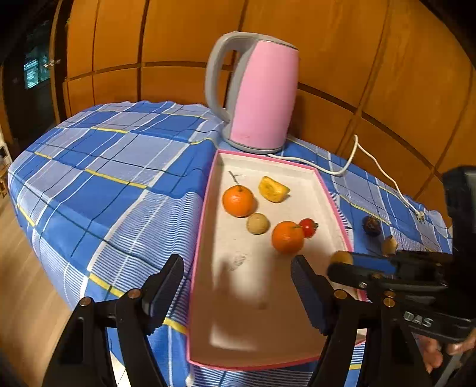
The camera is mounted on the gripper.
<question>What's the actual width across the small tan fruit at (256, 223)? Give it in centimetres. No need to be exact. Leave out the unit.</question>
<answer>3</answer>
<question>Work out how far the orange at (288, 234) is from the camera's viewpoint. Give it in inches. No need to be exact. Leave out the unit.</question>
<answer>8</answer>
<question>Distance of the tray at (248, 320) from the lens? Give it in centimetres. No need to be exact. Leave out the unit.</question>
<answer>15</answer>
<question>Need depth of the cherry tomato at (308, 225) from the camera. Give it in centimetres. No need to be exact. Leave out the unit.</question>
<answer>22</answer>
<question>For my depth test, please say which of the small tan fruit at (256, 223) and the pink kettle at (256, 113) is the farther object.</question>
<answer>pink kettle</answer>
